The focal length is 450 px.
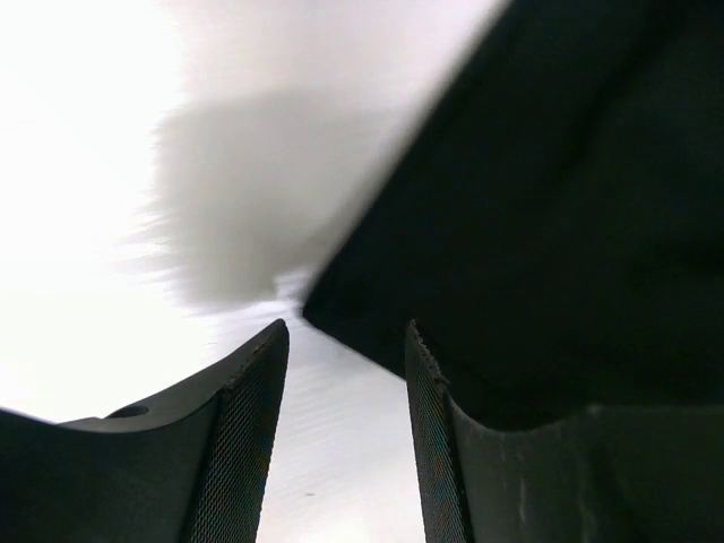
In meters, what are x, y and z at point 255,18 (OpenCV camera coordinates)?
(-0.030, -0.073, 0.125)

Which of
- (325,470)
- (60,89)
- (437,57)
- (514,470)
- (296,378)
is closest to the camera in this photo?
(514,470)

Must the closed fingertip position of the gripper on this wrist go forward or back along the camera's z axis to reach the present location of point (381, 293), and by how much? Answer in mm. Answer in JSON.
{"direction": "forward", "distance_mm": 22}

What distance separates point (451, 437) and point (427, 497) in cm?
3.3

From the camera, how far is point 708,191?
0.631ft

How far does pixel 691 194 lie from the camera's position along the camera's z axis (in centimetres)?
19.1

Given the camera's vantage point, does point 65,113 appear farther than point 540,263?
No

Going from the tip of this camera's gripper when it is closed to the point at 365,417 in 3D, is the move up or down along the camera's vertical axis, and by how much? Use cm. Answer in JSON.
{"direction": "down", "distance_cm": 4.7}

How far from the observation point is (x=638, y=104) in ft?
0.544

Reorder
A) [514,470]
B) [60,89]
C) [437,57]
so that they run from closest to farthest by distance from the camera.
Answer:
1. [514,470]
2. [60,89]
3. [437,57]

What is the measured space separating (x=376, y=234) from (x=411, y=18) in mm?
70

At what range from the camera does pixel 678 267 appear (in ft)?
0.677

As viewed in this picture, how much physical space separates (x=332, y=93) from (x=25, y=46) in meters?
0.082

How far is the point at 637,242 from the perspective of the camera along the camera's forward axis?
19.4 centimetres

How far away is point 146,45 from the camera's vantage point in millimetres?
121

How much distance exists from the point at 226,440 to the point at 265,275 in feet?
0.276

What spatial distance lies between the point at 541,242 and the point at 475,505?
13.9 cm

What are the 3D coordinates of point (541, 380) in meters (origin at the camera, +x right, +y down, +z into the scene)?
(0.086, 0.051, 0.213)

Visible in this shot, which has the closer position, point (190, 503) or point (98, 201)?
point (190, 503)

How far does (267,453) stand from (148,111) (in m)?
0.101

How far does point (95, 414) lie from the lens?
6.38 inches

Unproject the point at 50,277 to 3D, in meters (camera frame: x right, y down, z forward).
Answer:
(-0.098, 0.001, 0.139)

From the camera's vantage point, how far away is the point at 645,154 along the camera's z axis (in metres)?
0.176

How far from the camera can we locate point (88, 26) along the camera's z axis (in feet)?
0.380

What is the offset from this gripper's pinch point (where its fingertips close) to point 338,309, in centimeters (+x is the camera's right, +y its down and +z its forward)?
(-0.3, -0.4, 2.1)

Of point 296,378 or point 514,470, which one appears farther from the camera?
point 296,378

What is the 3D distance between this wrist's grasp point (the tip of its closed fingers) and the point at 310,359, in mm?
36
